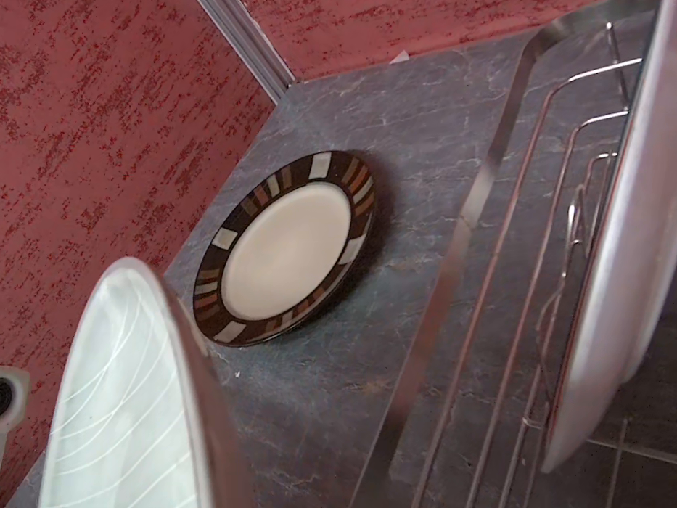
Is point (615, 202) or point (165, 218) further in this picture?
point (165, 218)

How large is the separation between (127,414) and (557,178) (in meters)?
0.34

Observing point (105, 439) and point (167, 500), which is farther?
point (105, 439)

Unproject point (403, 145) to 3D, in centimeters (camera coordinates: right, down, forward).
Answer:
(5.7, -10.0, 51.0)

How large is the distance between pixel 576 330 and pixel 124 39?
2.153ft

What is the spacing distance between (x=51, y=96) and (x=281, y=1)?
0.33 meters

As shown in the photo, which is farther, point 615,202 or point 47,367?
point 47,367

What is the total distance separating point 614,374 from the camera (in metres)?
0.17

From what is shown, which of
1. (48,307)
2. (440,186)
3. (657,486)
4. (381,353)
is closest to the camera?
(657,486)

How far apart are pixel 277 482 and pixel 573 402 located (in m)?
0.25

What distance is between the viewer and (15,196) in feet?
1.79

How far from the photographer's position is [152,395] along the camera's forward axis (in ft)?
0.48

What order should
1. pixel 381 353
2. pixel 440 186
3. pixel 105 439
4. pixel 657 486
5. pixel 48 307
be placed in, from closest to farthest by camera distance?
pixel 105 439 < pixel 657 486 < pixel 381 353 < pixel 440 186 < pixel 48 307

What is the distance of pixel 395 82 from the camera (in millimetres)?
585

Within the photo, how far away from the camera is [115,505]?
163 millimetres

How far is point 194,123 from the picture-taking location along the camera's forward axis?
0.71m

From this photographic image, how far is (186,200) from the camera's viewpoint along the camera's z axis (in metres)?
0.72

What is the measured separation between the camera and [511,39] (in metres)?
0.52

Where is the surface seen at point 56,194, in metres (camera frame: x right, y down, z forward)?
(-0.367, -0.073, 0.582)

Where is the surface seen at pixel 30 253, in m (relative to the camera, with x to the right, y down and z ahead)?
(-0.397, -0.001, 0.565)

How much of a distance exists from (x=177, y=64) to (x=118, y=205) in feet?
0.69

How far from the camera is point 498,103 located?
47.3 cm

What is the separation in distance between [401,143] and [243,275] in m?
0.20
